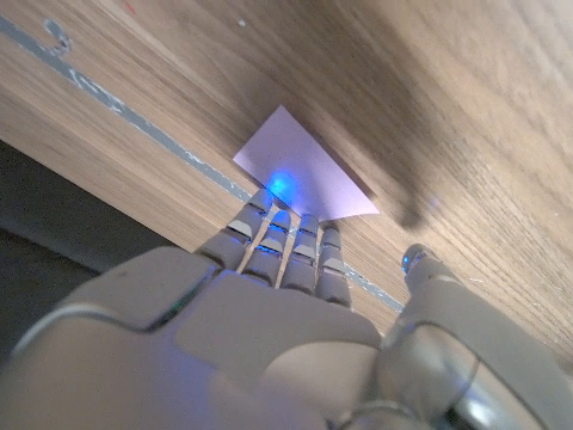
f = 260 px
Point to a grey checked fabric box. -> No grey checked fabric box in view.
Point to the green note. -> Green note not visible.
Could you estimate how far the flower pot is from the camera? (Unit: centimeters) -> Not in view.
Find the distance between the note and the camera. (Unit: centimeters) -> 12.7 cm.
